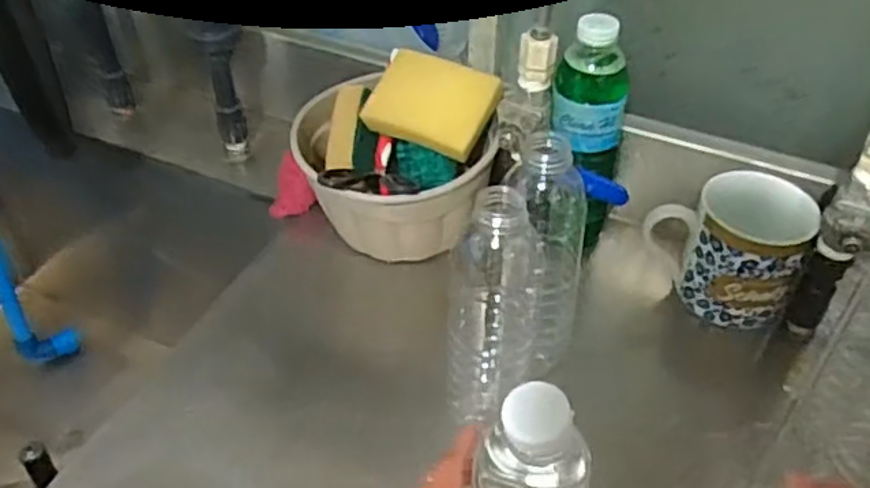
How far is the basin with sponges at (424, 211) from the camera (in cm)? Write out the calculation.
Opposite edges: (292, 120), (470, 212)
Actual size ≈ 17.6 cm
Size in the image = sqrt((470 - 292)^2 + (212 - 120)^2) = 200 px
Focal length ≈ 800 px
Distance = focal length * actual size / size in the image = 800 * 17.6 / 200 = 70.4 cm
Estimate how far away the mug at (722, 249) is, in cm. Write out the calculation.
Opposite edges: (642, 229), (819, 229)
Actual size ≈ 14.6 cm
Size in the image = 819 - 642 = 177 px
Distance = focal length * actual size / size in the image = 800 * 14.6 / 177 = 66.0 cm
